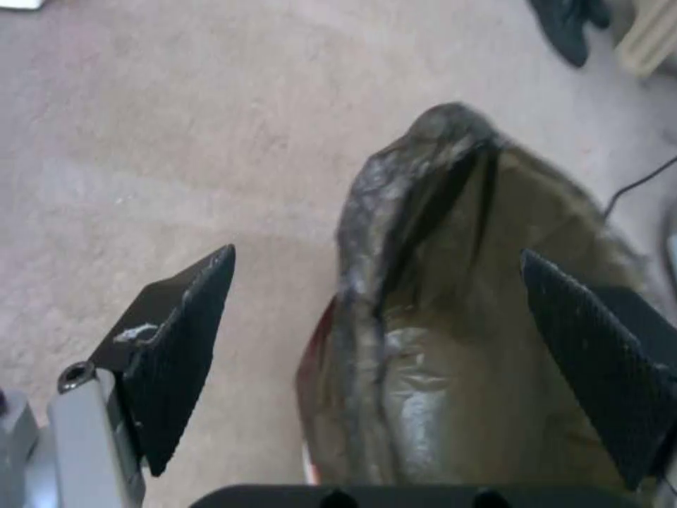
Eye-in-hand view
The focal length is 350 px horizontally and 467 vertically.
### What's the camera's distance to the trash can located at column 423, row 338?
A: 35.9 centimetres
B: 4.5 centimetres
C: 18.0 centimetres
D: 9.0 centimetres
A: 35.9 centimetres

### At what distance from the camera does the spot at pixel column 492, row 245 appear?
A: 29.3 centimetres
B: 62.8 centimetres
A: 29.3 centimetres

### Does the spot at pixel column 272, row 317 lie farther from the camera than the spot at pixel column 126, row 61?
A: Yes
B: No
B: No

